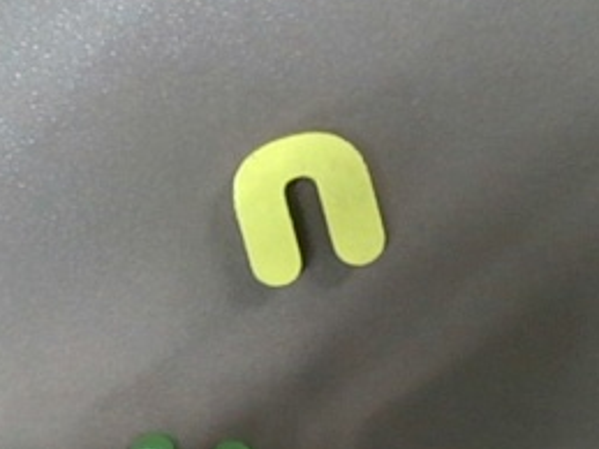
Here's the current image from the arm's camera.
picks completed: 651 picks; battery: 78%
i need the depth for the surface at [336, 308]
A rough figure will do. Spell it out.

sixteen centimetres

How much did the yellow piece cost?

I can't tell its price from the photo.

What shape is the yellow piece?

An arch, like a lowercase n

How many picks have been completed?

651 picks

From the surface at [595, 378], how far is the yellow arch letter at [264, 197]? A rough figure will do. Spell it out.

seven centimetres

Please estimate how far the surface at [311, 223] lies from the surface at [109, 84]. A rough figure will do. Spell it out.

four centimetres

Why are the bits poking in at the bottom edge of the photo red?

They aren't red; the bits at the bottom edge are green.

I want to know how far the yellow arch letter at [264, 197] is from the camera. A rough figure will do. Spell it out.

fifteen centimetres

